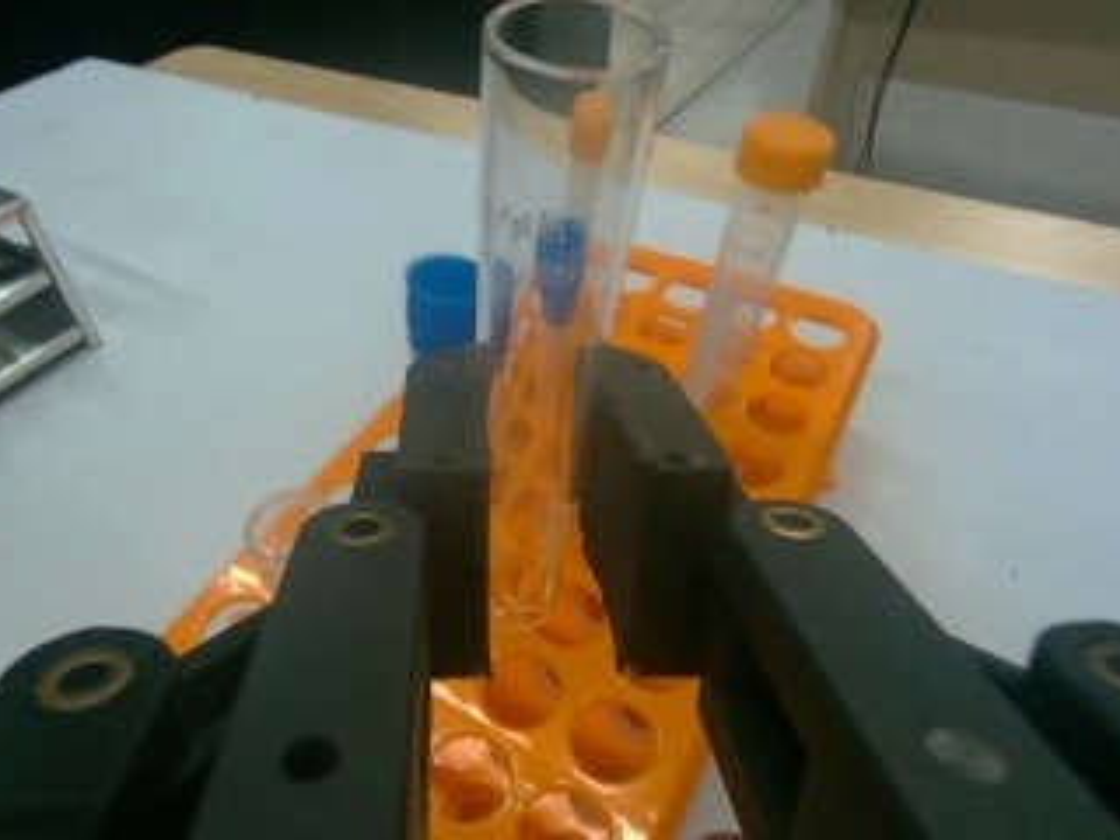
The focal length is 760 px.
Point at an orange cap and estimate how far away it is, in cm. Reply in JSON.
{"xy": [789, 148], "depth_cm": 17.3}
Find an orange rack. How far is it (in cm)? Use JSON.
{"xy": [565, 740], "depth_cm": 16.2}
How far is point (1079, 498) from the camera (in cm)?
25.4
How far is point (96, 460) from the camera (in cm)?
29.7
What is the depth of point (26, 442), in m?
0.307
